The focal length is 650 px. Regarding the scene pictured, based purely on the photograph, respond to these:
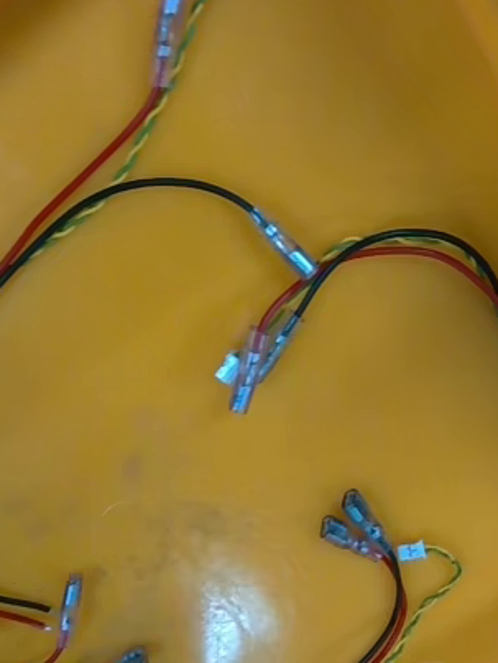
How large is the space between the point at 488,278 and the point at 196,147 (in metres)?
0.084

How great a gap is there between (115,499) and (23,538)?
0.101 feet

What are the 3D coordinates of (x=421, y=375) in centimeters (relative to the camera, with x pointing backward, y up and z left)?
(-18.4, -1.3, -4.9)

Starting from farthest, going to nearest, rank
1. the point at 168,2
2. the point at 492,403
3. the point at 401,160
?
1. the point at 492,403
2. the point at 401,160
3. the point at 168,2

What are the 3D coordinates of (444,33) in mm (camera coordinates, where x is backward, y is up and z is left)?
(-158, 70, -46)

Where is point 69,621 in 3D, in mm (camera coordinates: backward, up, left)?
(-198, -91, 57)

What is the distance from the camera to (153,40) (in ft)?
0.499

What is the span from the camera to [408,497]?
0.196m

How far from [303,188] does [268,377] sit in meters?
0.051

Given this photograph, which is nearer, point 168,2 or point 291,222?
point 168,2

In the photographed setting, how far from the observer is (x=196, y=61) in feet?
0.508

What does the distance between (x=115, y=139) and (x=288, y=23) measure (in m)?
0.048

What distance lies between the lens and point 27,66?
0.152 metres

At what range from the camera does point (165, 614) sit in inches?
7.94

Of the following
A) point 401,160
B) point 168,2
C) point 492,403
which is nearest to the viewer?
point 168,2

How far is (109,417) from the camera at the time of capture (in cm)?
17.9

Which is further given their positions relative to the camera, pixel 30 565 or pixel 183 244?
pixel 30 565

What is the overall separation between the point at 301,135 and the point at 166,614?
0.149 meters

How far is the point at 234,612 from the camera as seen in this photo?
8.02 inches

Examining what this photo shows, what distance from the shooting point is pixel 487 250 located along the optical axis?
17.5cm

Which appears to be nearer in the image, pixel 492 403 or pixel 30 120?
pixel 30 120

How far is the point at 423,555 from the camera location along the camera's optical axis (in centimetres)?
19.9

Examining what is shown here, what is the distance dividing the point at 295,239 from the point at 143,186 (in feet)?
0.132
